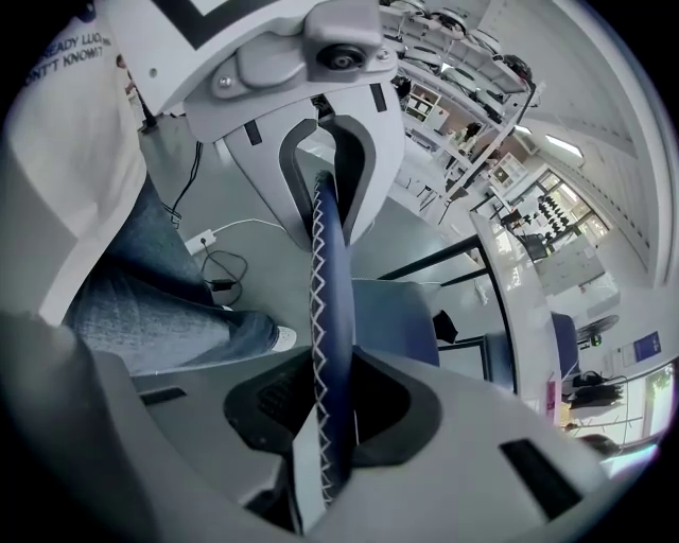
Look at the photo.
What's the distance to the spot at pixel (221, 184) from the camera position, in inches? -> 41.8 in.
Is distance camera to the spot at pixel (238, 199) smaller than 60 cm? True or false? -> False.
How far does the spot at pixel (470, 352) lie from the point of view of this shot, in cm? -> 103.9 cm.
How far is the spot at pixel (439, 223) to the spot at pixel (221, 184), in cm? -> 290.4 cm.
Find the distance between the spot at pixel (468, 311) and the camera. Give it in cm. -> 122.4 cm.
